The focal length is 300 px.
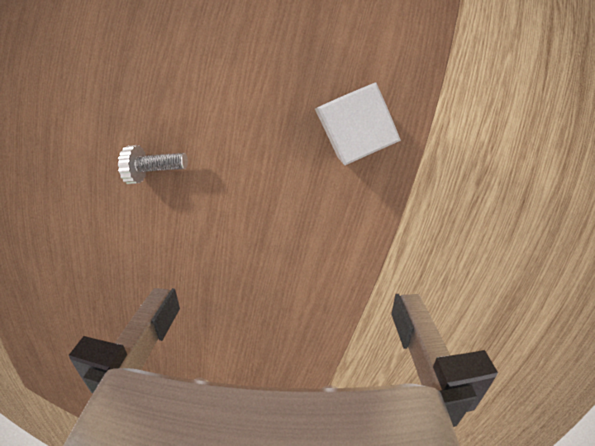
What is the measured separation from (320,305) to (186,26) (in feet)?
0.82

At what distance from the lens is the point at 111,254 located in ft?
0.79

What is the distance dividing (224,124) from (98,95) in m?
0.12

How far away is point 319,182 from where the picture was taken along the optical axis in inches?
8.45

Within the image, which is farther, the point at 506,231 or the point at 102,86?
the point at 506,231

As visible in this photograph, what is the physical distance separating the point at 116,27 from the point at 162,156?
12.0cm

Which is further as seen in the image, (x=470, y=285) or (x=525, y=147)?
(x=470, y=285)

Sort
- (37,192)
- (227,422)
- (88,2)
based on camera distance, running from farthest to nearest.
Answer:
(37,192)
(88,2)
(227,422)

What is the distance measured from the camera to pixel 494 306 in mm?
1191

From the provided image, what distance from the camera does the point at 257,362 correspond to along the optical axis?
0.28 meters

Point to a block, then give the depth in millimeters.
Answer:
(358,124), 163 millimeters

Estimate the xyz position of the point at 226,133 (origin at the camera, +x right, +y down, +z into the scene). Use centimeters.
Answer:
(-5.1, -6.4, 20.2)

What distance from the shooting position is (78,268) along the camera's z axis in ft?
0.81

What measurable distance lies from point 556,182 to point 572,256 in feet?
1.61

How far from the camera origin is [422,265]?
1105mm

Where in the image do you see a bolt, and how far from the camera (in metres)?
[140,163], 0.190 metres

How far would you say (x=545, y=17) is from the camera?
71.1cm

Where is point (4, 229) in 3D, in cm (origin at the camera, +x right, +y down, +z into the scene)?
(-35.0, 0.7, 23.3)

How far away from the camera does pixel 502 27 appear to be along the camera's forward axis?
759 millimetres
